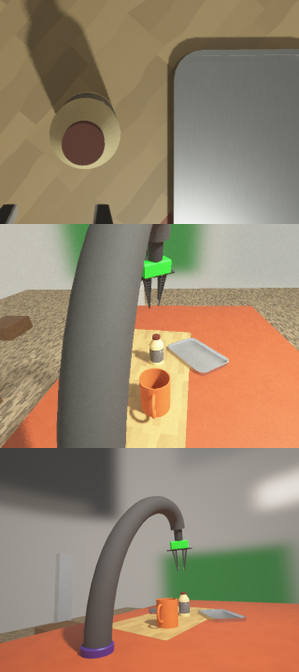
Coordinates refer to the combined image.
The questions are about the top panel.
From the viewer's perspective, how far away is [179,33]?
1.224 ft

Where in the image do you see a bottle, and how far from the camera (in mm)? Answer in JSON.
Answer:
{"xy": [85, 131], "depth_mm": 249}

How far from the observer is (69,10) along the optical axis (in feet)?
1.164

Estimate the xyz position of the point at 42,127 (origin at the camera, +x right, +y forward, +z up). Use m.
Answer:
(-0.109, 0.365, -0.015)

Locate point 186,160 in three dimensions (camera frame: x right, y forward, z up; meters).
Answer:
(0.038, 0.388, -0.052)

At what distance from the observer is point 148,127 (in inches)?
15.01

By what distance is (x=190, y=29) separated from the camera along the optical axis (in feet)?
1.228

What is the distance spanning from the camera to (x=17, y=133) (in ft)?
1.189

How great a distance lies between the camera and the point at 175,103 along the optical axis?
0.367 m

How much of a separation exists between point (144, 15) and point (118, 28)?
0.098 ft

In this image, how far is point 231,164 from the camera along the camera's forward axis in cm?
39.6

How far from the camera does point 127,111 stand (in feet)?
1.233

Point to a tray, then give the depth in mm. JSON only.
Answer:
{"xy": [246, 160], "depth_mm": 397}
